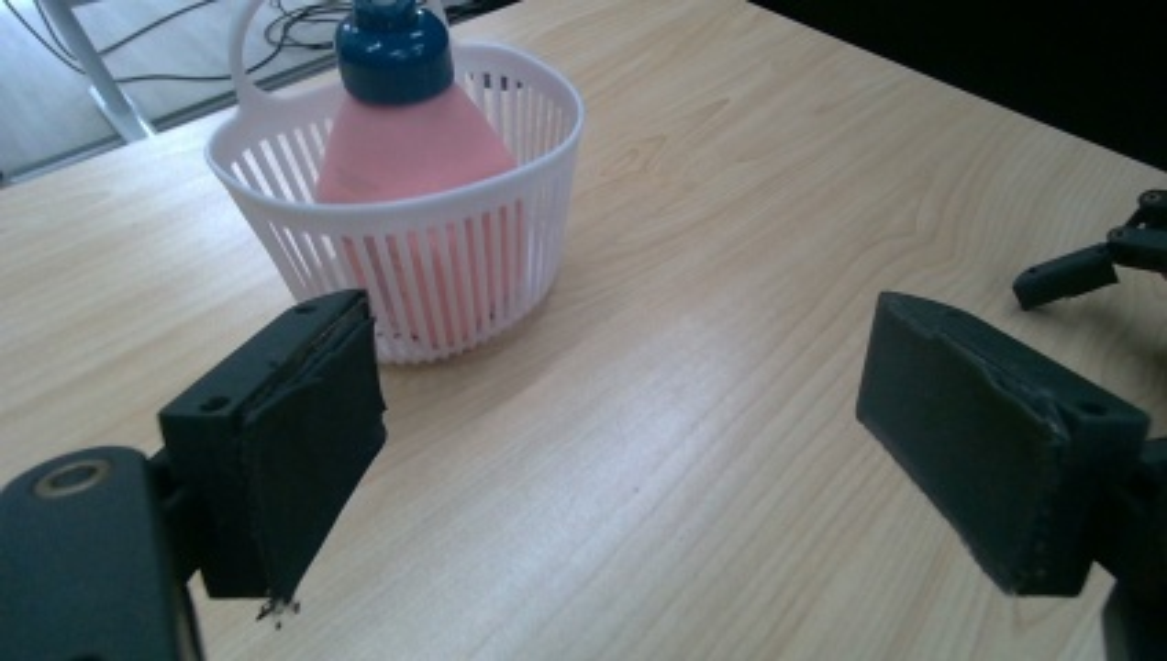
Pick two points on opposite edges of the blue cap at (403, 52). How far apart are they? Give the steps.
Physical span ≈ 3.6 cm
Edge pixels: (337, 52), (450, 52)
Span in the image = 450 - 337 = 113 px
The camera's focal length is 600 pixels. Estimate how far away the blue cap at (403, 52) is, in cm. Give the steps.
Distance = focal length × physical span / span in the image = 600 × 3.6 / 113 = 19.1 cm
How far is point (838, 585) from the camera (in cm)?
21.9
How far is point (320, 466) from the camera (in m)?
0.080
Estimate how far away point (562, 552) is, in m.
0.223
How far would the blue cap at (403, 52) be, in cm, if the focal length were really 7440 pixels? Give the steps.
Distance = focal length × physical span / span in the image = 7440 × 3.6 / 113 = 237.0 cm
